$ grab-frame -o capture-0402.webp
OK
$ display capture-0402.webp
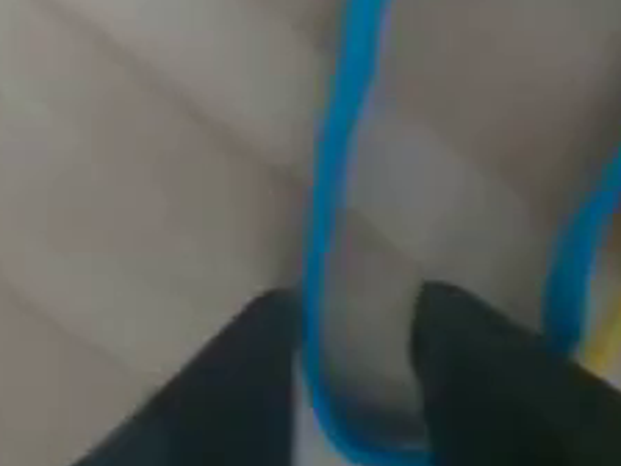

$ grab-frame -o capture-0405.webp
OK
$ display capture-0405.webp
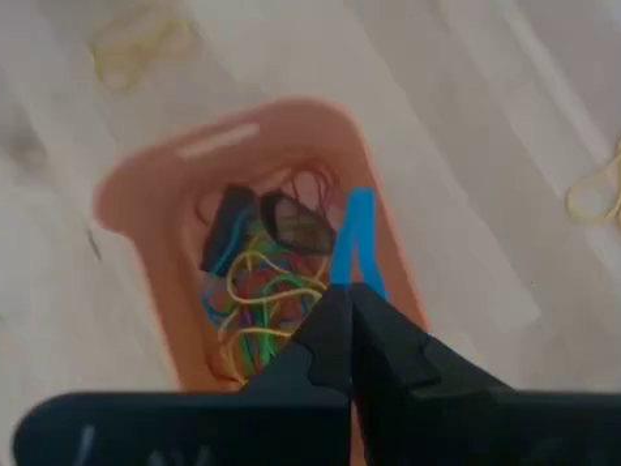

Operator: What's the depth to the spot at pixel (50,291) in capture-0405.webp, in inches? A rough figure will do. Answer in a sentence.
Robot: The spot at pixel (50,291) in capture-0405.webp sits 12 in from the camera.
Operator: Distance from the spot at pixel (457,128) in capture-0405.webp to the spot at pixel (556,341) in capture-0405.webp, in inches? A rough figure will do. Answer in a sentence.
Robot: The direct distance between the spot at pixel (556,341) in capture-0405.webp and the spot at pixel (457,128) in capture-0405.webp works out to 6 in.
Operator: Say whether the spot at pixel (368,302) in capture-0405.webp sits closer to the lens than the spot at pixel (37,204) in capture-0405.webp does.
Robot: Yes.
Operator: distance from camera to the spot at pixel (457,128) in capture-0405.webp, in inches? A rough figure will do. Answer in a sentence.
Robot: Along the camera's viewing axis, the spot at pixel (457,128) in capture-0405.webp is 11 in out.
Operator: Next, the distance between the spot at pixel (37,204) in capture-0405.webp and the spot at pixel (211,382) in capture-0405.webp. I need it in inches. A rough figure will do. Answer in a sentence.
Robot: In the real scene, the spot at pixel (37,204) in capture-0405.webp and the spot at pixel (211,382) in capture-0405.webp are separated by 7 in, point to point.
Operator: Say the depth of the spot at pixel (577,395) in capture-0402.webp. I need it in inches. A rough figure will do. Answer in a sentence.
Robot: The z-distance from the camera to the spot at pixel (577,395) in capture-0402.webp is 3 in.
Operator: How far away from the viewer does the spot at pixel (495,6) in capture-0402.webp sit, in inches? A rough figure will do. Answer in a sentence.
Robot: The camera sees the spot at pixel (495,6) in capture-0402.webp at a depth of 3 in.
